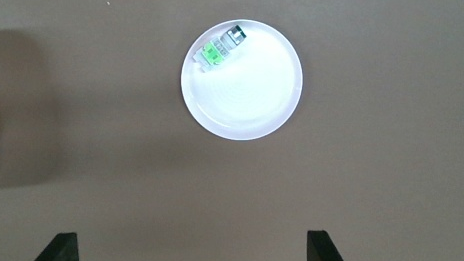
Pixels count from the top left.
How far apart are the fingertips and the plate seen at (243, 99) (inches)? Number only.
17.7
